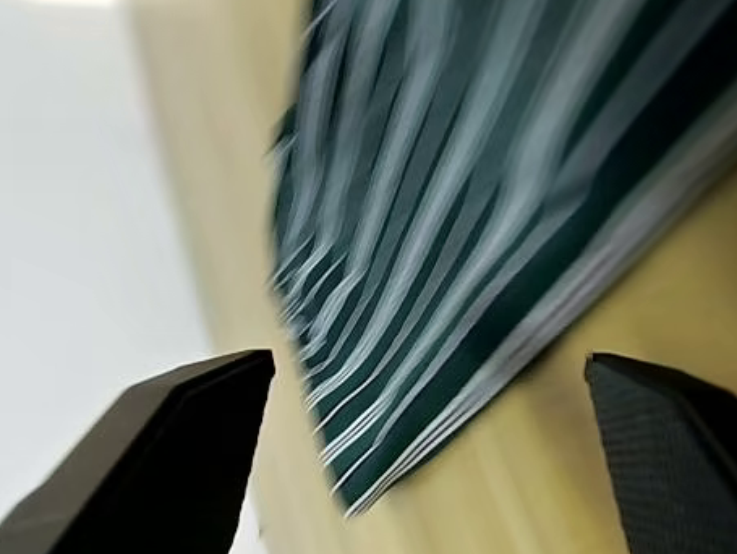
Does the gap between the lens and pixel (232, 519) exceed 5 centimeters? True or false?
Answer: true
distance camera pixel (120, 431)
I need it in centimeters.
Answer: 6
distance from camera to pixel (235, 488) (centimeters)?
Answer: 8
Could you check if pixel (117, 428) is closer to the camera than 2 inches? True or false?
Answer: false
